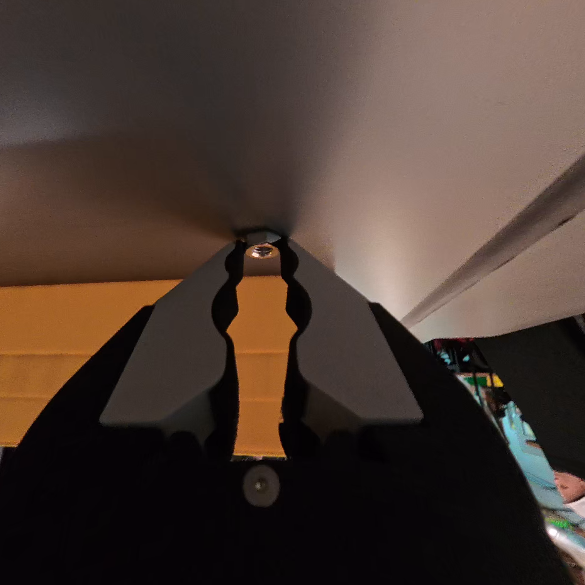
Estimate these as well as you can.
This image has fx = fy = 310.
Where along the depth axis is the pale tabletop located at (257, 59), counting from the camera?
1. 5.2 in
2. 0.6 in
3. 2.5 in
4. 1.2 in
3
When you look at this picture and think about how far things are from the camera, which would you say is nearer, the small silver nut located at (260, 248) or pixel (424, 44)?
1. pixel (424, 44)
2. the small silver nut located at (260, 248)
1
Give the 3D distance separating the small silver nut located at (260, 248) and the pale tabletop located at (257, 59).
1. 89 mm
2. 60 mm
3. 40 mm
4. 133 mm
1
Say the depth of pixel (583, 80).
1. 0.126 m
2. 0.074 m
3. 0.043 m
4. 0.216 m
2
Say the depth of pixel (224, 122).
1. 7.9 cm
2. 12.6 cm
1
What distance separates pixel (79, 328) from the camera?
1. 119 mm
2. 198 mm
2
